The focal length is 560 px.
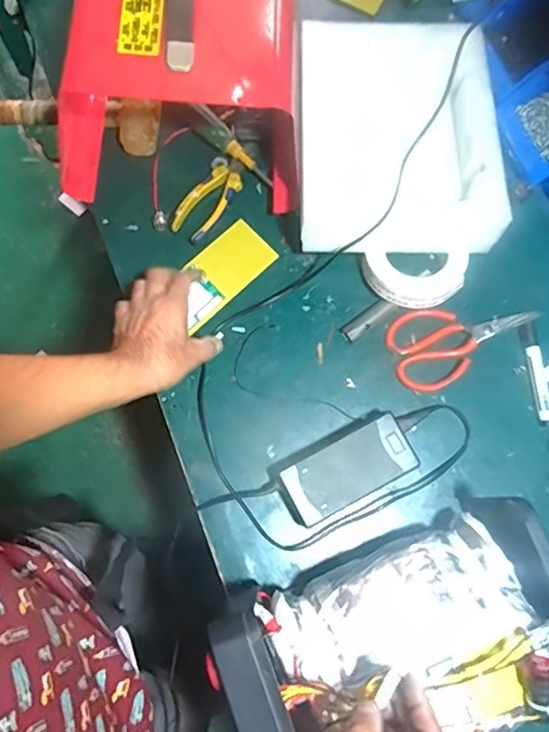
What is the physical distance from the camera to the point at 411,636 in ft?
1.70

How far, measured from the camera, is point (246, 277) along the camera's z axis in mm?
701

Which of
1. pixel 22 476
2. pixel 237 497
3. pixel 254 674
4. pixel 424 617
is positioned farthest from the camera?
pixel 22 476

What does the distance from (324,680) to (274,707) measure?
65 mm

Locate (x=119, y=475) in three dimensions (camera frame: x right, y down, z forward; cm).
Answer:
(-37.5, 26.7, 135.5)

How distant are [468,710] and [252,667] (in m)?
0.20

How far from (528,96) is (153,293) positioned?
0.53m

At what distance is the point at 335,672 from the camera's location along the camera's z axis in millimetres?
511

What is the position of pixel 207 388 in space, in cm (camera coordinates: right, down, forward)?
(-8.0, 2.7, 67.1)

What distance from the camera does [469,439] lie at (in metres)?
0.67

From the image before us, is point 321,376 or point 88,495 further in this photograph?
point 88,495

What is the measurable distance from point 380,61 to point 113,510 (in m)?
1.09

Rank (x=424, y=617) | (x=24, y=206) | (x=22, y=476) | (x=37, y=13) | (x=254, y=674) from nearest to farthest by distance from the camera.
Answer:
(x=254, y=674) < (x=424, y=617) < (x=37, y=13) < (x=22, y=476) < (x=24, y=206)

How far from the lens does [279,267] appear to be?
27.88 inches

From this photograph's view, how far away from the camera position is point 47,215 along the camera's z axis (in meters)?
1.49

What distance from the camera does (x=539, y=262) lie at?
0.70 meters

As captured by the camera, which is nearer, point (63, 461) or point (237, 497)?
point (237, 497)

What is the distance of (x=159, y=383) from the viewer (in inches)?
21.44

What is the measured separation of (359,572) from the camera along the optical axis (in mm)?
562

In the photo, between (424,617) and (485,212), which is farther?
(485,212)

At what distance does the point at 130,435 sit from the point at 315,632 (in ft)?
3.10

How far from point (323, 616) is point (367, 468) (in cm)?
16.1

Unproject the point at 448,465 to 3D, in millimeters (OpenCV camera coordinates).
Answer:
(205, 118, 659)
